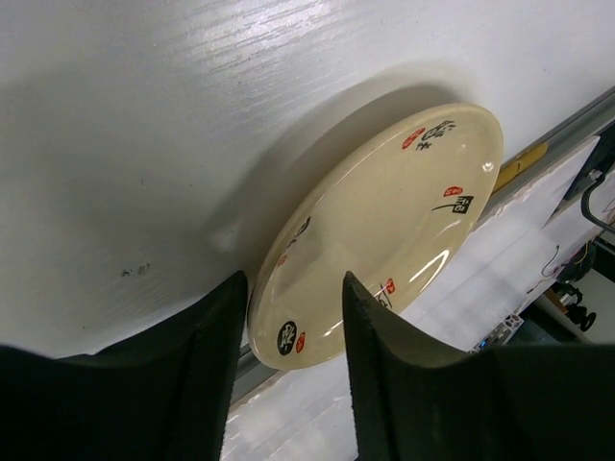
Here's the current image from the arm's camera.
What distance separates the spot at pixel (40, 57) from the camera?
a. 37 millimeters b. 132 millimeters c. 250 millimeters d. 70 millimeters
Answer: d
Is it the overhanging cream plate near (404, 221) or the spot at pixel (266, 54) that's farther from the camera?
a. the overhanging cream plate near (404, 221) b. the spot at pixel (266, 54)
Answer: a
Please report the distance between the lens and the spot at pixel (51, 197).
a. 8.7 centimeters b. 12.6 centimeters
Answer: a
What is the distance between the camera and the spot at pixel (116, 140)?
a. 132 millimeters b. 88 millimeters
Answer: b
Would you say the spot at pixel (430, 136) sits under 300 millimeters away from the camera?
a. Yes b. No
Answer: a
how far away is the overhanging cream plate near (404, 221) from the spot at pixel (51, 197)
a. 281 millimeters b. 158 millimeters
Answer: b
